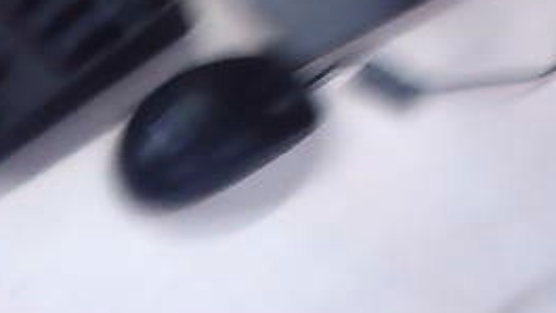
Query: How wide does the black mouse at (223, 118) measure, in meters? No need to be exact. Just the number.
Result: 0.06
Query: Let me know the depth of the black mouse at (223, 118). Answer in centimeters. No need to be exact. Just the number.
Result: 47
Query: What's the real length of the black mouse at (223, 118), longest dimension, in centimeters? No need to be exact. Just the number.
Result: 10
